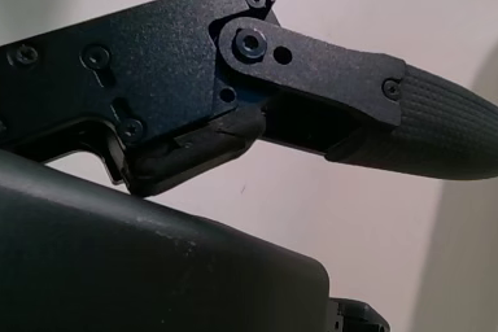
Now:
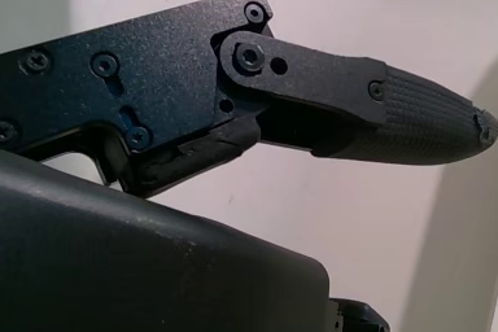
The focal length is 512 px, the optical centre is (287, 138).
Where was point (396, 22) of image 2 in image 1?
[396, 5]
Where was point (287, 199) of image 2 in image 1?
[294, 187]
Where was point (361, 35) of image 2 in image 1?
[362, 19]
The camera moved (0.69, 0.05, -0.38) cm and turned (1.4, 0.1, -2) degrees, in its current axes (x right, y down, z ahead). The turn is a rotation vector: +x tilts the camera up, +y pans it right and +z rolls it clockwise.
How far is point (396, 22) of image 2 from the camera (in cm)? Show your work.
Same point in image 1: (396, 5)
Lens distortion: small
With the camera's turn undone = (396, 5) rotated by (-1.4, -0.1, 2) degrees = (399, 22)
Disparity in x = 399 − 396 = 3 px, too small to triangulate
Depth ≈ 118.4 cm
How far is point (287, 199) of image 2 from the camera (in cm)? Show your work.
Same point in image 1: (294, 187)
Lens distortion: small
With the camera's turn undone = (294, 187) rotated by (-1.4, -0.1, 2) degrees = (291, 200)
Disparity in x = 291 − 287 = 4 px, too small to triangulate
Depth ≈ 67.0 cm
